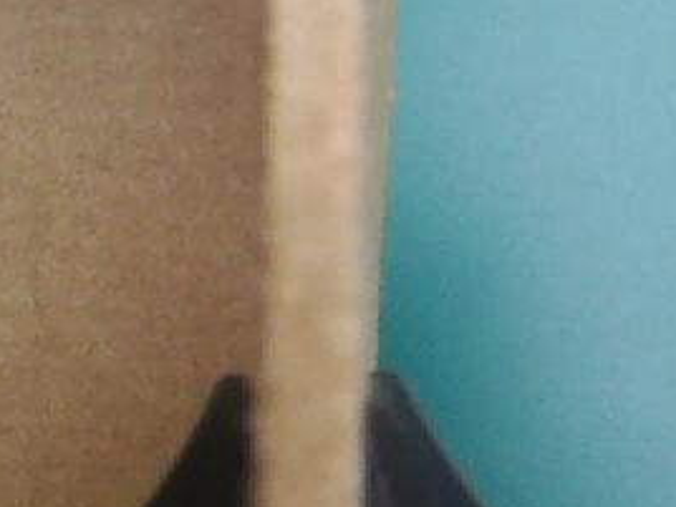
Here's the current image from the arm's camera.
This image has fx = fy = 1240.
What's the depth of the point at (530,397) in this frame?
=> 321mm.
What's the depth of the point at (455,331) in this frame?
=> 328mm.
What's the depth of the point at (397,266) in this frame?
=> 336mm.
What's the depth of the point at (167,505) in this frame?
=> 94mm.
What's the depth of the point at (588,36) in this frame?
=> 341mm.
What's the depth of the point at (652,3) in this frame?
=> 341mm.
